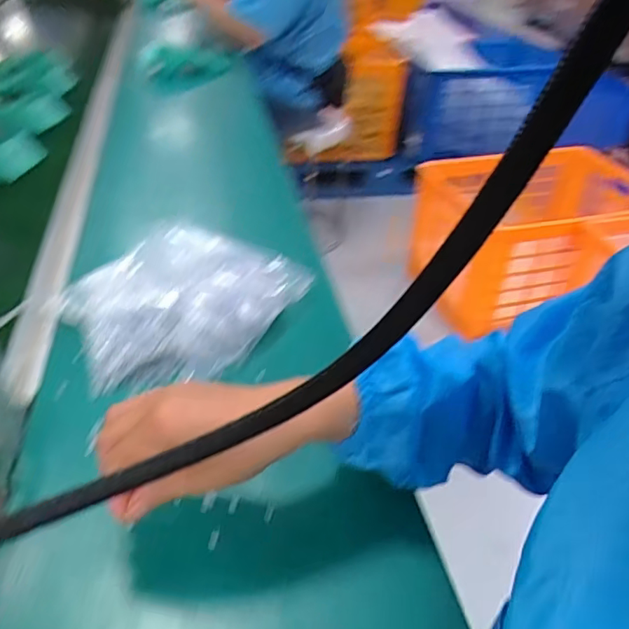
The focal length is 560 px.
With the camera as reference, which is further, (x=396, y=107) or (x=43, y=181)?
(x=396, y=107)

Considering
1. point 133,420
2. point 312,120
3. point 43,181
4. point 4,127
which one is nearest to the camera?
point 133,420

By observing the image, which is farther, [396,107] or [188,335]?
[396,107]

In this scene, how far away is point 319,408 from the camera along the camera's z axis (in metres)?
0.37

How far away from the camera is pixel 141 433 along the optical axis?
33.1cm

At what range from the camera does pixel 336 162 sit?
2.37 m

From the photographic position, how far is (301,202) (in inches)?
92.60

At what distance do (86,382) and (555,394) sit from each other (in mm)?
388

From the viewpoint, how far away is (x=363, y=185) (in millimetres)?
2449

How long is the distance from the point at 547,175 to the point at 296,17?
3.772 ft

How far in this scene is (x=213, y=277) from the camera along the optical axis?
0.58 metres

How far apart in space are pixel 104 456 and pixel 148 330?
0.19 m

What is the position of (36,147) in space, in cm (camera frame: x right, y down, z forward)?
(-41.0, -24.6, 81.9)

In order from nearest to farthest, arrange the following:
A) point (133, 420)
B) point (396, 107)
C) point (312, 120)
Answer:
point (133, 420) → point (312, 120) → point (396, 107)

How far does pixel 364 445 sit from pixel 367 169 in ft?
7.26

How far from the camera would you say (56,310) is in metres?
0.55

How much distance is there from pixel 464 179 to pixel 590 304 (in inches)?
63.72

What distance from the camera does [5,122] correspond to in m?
0.97

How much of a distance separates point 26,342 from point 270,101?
134.0 centimetres

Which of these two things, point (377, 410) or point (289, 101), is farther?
point (289, 101)

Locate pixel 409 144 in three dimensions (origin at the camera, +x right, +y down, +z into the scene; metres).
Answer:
(0.405, -0.725, 2.370)

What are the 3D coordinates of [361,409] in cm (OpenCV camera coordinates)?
(3.1, 6.3, 37.0)

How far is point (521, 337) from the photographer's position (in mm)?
387
